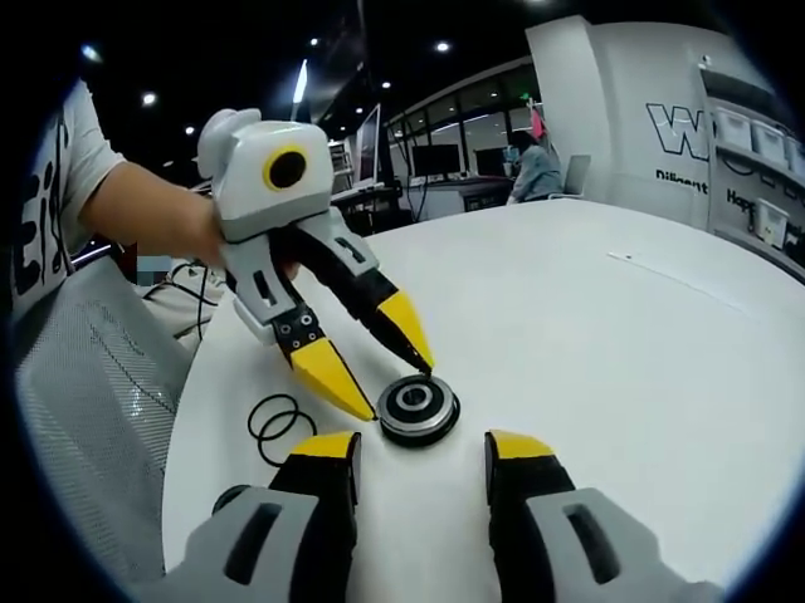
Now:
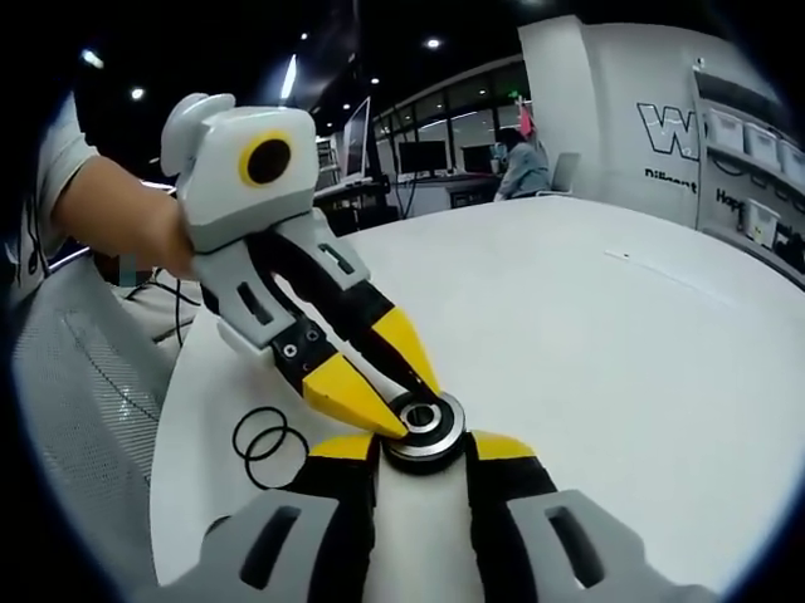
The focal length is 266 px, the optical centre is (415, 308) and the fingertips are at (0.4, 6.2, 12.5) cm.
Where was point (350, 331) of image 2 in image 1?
[360, 310]
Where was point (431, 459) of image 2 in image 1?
[422, 435]
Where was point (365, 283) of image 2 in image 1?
[374, 270]
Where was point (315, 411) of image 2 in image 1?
[316, 395]
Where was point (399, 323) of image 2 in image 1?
[402, 305]
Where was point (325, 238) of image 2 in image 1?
[340, 232]
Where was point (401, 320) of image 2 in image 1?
[404, 303]
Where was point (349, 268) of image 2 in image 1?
[361, 258]
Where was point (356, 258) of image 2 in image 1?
[367, 249]
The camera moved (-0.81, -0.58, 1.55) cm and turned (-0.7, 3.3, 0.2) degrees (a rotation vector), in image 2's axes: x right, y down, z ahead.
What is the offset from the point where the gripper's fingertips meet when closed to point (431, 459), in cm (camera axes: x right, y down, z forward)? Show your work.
Same point in image 1: (422, 435)
Lens distortion: too large to triangulate
Estimated depth ≈ 10.4 cm
Right of the camera ≈ 0.7 cm
Down from the camera ≈ 6.7 cm
From the fingertips = (right, down, depth) - fingertips = (0.7, 6.7, 10.4) - (0.4, 6.2, 12.5) = (0.3, 0.5, -2.1) cm
If I closed now, would that point be between the fingertips? yes
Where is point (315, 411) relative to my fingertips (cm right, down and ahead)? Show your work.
Same point in image 1: (316, 395)
Lens distortion: too large to triangulate
Estimated depth ≈ 15.1 cm
Right of the camera ≈ -6.3 cm
Down from the camera ≈ 6.5 cm
From the fingertips = (right, down, depth) - fingertips = (-6.3, 6.5, 15.1) - (0.4, 6.2, 12.5) = (-6.7, 0.3, 2.6) cm
If I closed now, would that point be between the fingertips? no
